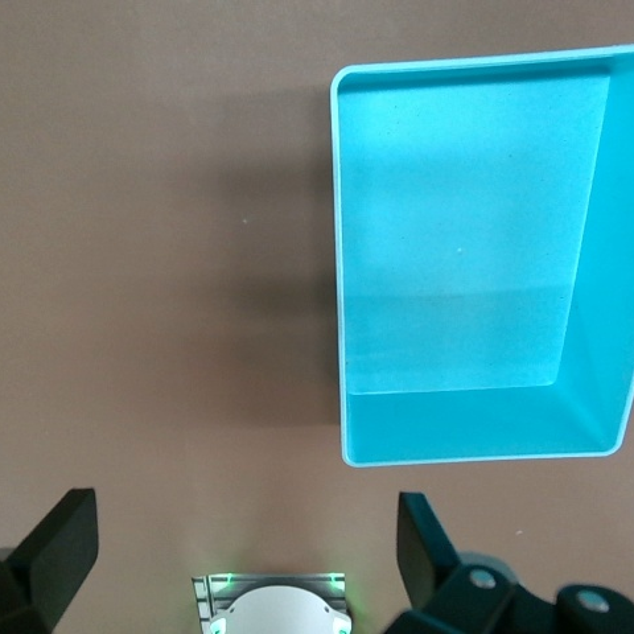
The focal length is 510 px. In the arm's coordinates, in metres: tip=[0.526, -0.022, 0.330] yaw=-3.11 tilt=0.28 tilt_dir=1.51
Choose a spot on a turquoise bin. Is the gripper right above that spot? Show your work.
Turquoise bin: at (513, 185)
Where the gripper would land: (279, 243)
Offset right in the image ≈ 0.205 m
Offset up in the image ≈ 0.052 m
Image right, in the arm's axes = (cos(yaw), sin(yaw)) = (cos(-3.11), sin(-3.11)) = (-1.000, -0.032)
Image up, in the arm's axes = (-sin(yaw), cos(yaw)) = (0.032, -1.000)
Move = offset right · image right + offset up · image up = 0.205 · (-1.000, -0.032) + 0.052 · (0.032, -1.000) = (-0.203, -0.059) m
Goal = tip + move = (0.526, -0.022) + (-0.203, -0.059) = (0.323, -0.081) m
Distance to move = √((-0.203)² + (-0.059)²) = 0.211 m
Lined up (within 0.02 m)? 0.211 ≥ 0.02, so no
